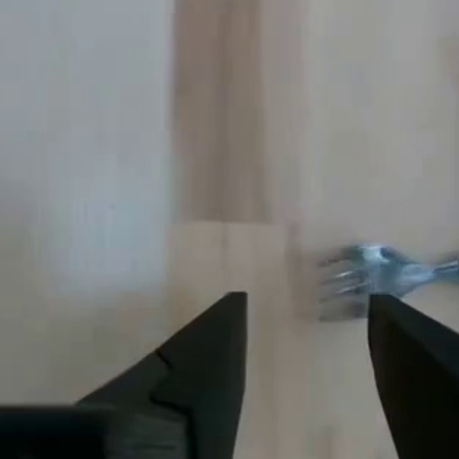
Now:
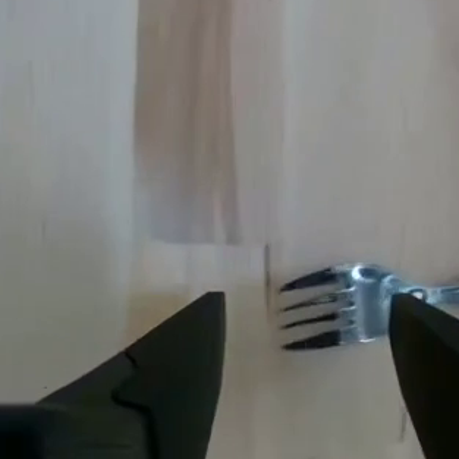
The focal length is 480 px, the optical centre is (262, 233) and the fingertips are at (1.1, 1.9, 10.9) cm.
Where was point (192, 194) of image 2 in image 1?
[224, 172]
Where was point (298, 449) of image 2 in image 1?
[318, 417]
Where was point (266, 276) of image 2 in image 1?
[288, 255]
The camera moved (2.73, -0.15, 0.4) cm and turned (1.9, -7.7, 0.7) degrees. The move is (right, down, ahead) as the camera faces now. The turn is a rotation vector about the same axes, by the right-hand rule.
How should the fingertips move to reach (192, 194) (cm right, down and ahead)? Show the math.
Same point in image 1: (224, 172)
Lens distortion: small
Corrected for the turn = (224, 172) rotated by (-1.9, 7.7, -0.7) degrees = (288, 188)
Shift in x = 288 - 192 = 96 px
Pixels from centre = 288 - 262 = 26 px
Depth = (focal length * move right - pixels from centre * move ahead) / shift = (480 * 2.73 - 26 * 0.4) / 96 = (1310.4 - 10.4) / 96 = 1300 / 96 = 13.5 cm
Right of the camera = (x - centre x) * depth / focal length = (192 - 262) * 13.5 / 480 = -2.0 cm
Down from the camera = (y - centre y) * depth / focal length = (194 - 233) * 13.5 / 480 = -1.1 cm
From the fingertips = (right, down, depth) - fingertips = (-2.0, -1.1, 13.5) - (1.1, 1.9, 10.9) = (-3.1, -3.0, 2.6) cm
Is that point where the fingertips would close? no
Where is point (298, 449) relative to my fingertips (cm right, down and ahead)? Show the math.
Same point in image 1: (318, 417)
Lens distortion: small
Corrected for the turn = (318, 417) rotated by (-1.9, 7.7, -0.7) degrees = (389, 439)
Shift in x = 389 - 298 = 91 px
Pixels from centre = 389 - 262 = 127 px
Depth = (focal length * move right - pixels from centre * move ahead) / shift = (480 * 2.73 - 127 * 0.4) / 91 = (1310.4 - 50.8) / 91 = 1259.6 / 91 = 13.8 cm
Right of the camera = (x - centre x) * depth / focal length = (298 - 262) * 13.8 / 480 = 1.0 cm
Down from the camera = (y - centre y) * depth / focal length = (449 - 233) * 13.8 / 480 = 6.2 cm
From the fingertips = (right, down, depth) - fingertips = (1.0, 6.2, 13.8) - (1.1, 1.9, 10.9) = (-0.1, 4.3, 2.9) cm
Is that point where the fingertips would close? no
